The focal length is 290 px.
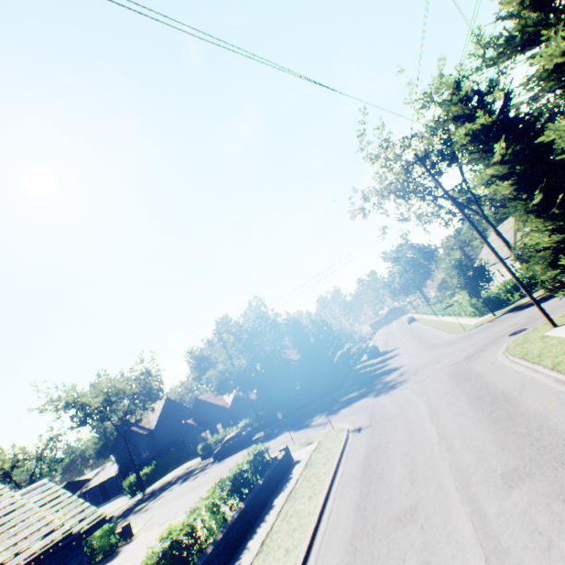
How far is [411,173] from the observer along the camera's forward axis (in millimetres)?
32280

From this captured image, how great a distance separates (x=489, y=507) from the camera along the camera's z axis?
6.33 m

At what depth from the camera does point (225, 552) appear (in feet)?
32.8

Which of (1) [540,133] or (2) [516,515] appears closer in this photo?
(2) [516,515]

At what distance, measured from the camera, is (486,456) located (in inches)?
315

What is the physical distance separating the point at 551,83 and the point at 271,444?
2612 cm

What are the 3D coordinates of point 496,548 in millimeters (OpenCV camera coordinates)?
(3876, 4819, 5373)

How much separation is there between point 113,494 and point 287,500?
58548mm

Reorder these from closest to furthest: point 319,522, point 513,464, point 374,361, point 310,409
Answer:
1. point 513,464
2. point 319,522
3. point 310,409
4. point 374,361

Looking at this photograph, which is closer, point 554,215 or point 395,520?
point 395,520

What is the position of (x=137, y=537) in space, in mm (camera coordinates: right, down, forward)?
(-9252, 16330, 18873)

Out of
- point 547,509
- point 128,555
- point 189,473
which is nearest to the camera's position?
point 547,509

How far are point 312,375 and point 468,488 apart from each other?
29.4m

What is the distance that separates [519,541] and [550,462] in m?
2.30

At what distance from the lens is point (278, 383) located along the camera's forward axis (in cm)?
4404

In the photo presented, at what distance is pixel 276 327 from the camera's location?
38596 millimetres

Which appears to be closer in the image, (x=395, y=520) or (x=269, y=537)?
(x=395, y=520)

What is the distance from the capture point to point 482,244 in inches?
2948

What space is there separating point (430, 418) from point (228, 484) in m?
8.94

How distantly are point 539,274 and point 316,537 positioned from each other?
578 inches

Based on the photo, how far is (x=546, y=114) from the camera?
258 ft

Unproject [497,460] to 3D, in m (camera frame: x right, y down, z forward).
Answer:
(5.55, 4.58, 7.63)

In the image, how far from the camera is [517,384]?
36.4 ft
